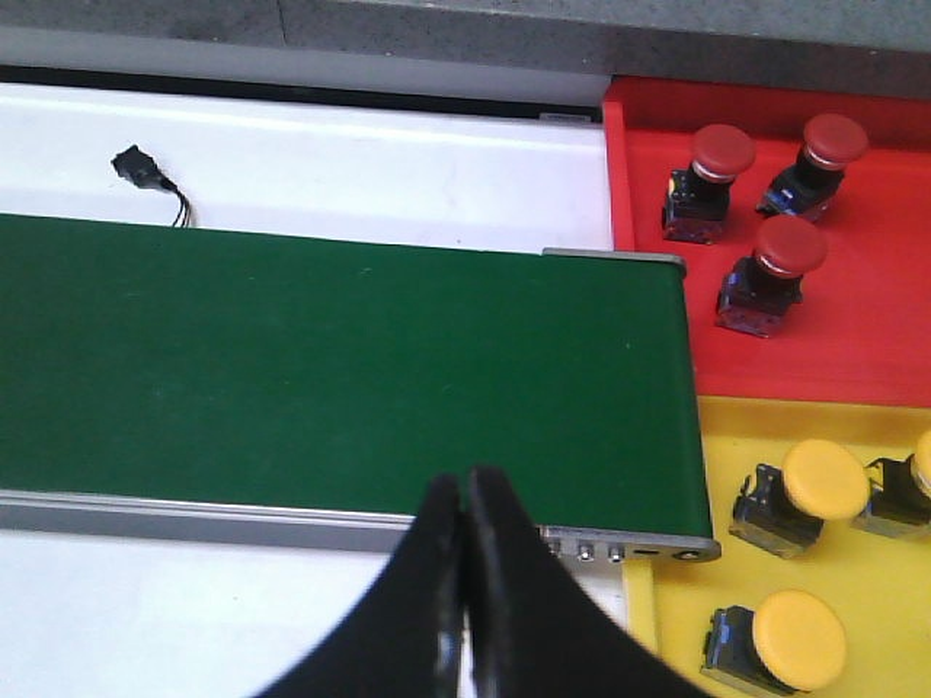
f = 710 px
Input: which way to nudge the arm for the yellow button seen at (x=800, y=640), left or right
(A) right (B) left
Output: (A)
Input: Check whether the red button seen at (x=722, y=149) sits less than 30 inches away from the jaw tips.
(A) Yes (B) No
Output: (A)
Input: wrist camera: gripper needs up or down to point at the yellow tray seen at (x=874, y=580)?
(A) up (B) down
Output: (B)
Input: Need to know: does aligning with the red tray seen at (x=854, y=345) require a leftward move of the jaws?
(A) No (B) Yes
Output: (A)
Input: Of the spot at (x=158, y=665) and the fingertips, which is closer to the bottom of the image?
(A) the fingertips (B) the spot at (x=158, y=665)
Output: (B)
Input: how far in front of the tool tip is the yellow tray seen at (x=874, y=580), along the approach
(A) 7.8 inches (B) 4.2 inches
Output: (A)
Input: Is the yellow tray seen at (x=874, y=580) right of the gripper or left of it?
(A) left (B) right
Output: (B)
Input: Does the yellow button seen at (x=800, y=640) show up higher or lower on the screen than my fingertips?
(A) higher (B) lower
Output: (B)
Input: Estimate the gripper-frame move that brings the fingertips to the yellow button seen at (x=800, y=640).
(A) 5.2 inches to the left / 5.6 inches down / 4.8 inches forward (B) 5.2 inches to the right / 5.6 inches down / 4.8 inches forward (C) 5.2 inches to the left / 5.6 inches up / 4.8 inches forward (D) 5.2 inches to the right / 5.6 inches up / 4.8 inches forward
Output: (B)
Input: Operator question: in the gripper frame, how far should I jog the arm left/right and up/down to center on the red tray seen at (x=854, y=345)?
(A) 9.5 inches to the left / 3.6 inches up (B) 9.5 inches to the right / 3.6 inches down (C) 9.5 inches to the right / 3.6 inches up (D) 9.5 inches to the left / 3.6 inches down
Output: (B)
